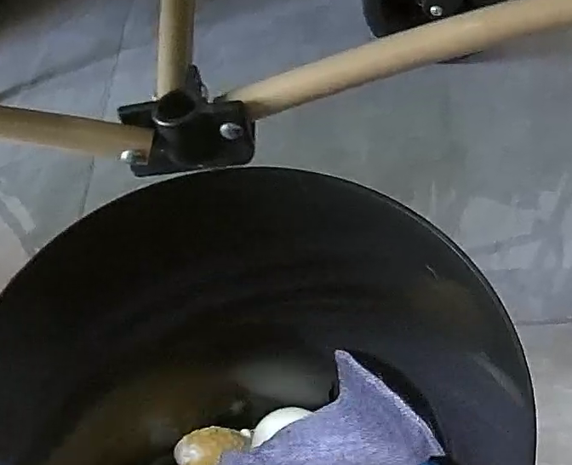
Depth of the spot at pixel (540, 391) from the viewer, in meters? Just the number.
0.487

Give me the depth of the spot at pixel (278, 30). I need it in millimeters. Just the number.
801

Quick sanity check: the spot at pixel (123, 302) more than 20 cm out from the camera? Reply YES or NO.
YES

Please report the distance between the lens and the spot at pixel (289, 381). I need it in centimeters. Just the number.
43.5

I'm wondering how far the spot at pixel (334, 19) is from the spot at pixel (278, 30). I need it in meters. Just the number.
0.076

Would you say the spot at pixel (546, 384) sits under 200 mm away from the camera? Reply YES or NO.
NO

